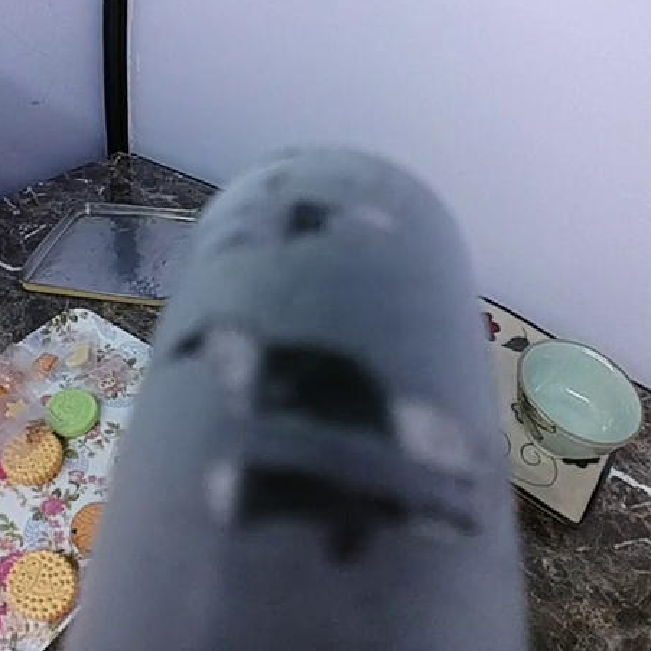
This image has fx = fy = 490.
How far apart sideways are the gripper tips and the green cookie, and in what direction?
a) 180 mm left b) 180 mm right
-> a
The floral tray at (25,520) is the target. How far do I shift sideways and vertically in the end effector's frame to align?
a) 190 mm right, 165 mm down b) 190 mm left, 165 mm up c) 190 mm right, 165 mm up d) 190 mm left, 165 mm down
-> d
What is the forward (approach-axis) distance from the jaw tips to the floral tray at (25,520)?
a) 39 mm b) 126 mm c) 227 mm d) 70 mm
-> b
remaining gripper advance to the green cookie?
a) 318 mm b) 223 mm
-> b
